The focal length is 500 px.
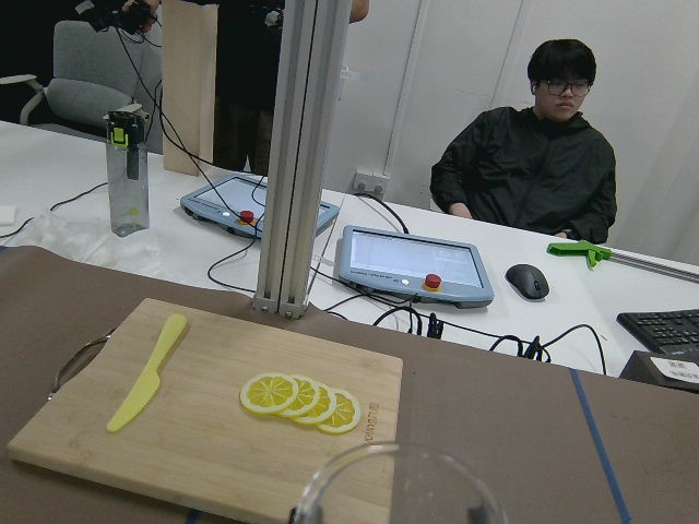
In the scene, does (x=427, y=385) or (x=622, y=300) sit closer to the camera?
(x=427, y=385)

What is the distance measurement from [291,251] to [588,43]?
7.163 feet

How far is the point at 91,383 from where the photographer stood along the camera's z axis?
19.71 inches

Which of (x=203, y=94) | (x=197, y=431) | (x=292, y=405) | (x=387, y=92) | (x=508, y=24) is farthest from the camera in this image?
(x=387, y=92)

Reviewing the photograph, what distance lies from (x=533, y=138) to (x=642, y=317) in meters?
0.85

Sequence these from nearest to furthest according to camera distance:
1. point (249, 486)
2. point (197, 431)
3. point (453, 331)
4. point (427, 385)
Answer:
point (249, 486) < point (197, 431) < point (427, 385) < point (453, 331)

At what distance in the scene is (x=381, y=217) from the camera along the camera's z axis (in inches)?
49.21

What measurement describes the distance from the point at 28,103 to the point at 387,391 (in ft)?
7.85

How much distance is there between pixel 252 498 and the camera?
16.82 inches

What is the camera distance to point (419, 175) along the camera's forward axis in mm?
2622

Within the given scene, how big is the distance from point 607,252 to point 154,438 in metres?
1.16

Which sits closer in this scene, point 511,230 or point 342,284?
point 342,284

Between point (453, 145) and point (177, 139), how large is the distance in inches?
37.77

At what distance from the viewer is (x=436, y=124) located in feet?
8.15

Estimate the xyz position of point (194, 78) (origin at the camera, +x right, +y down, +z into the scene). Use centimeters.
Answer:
(-36.3, -42.5, 117.7)

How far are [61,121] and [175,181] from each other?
1.51 m

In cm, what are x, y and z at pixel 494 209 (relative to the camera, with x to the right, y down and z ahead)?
(46.4, -16.6, 163.7)

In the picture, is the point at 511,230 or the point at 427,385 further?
the point at 511,230

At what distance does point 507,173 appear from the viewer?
1.65 metres

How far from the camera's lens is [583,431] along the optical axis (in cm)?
58.4

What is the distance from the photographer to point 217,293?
683 millimetres

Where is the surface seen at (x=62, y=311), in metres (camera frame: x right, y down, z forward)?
(-0.346, 0.062, 0.607)

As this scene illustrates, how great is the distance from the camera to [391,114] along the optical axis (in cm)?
248.5
